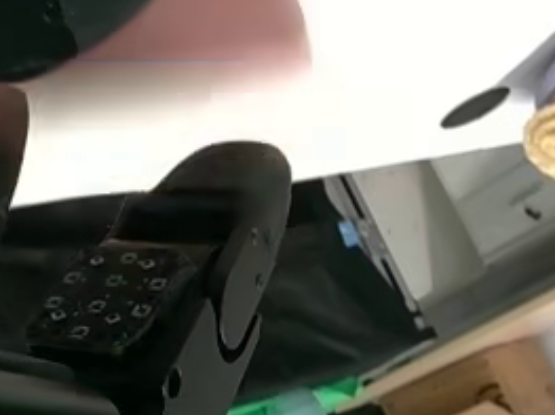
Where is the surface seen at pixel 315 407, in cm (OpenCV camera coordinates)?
(4.6, 25.7, 109.2)

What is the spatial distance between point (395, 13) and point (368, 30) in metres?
0.02

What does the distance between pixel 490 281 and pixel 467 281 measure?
0.184 ft

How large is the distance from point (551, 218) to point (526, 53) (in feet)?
4.43

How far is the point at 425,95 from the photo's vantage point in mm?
628

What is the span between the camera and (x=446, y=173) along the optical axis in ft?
6.81

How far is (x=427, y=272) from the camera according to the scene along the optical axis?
2080mm

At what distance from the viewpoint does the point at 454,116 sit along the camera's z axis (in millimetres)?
696

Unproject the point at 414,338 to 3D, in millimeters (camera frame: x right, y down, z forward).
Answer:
(180, 176, 1166)

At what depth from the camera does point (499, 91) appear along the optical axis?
0.68 m

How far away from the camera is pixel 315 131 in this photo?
1.973 ft

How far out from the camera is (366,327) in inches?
44.00

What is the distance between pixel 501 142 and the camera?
0.81m

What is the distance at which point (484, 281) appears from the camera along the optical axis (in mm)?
2021

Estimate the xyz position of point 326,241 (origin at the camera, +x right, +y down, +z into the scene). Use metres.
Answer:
(0.062, 0.045, 1.148)
